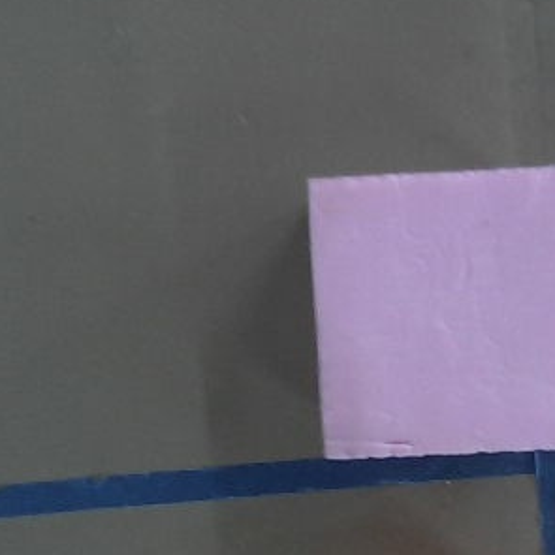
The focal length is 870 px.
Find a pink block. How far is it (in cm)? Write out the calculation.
Position in the image: (448, 311)
Endpoints: (444, 171), (458, 453)
Apparent span = sqrt((458 - 444)^2 + (453 - 171)^2) = 282 px
Real span ≈ 6.4 cm
Distance = focal length * real span / apparent span = 870 * 6.4 / 282 = 19.7 cm
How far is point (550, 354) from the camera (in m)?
0.198
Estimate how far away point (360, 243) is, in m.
0.195
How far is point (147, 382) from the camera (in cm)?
25.9
